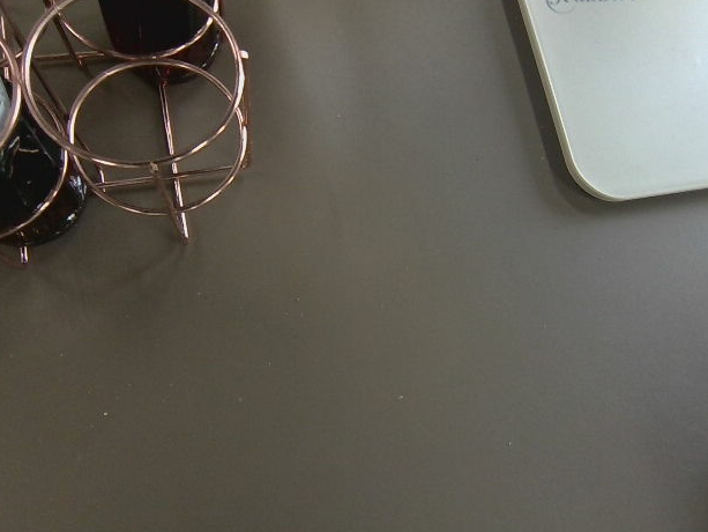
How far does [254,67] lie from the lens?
0.361 m

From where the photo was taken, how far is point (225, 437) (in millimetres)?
305

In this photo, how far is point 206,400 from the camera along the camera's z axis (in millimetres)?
308

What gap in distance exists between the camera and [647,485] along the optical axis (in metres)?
0.343

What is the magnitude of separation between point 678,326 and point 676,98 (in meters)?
0.181

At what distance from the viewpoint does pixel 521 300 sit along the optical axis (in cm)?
35.7

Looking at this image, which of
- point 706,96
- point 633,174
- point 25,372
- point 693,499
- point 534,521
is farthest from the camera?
point 706,96

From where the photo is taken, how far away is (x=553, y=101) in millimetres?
389

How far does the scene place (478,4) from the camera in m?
0.407

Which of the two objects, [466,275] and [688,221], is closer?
[466,275]

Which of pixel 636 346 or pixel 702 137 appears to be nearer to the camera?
pixel 636 346

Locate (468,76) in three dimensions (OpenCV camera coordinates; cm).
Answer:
(8.3, -13.7, 39.0)

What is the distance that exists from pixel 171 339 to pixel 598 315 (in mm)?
278

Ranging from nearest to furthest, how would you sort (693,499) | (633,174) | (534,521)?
(534,521) < (693,499) < (633,174)

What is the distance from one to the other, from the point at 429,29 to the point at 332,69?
0.083 m

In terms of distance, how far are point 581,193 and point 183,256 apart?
0.277 m

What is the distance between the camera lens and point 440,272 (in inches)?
13.83

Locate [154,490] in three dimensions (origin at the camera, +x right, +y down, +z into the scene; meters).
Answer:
(-0.109, 0.123, 0.293)

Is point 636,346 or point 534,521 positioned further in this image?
point 636,346

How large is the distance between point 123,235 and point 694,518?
0.402m

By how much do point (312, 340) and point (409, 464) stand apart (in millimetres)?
94

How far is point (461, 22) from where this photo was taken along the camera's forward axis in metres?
0.401

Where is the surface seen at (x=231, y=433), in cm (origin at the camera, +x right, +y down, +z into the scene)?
(-7.0, 9.5, 30.6)
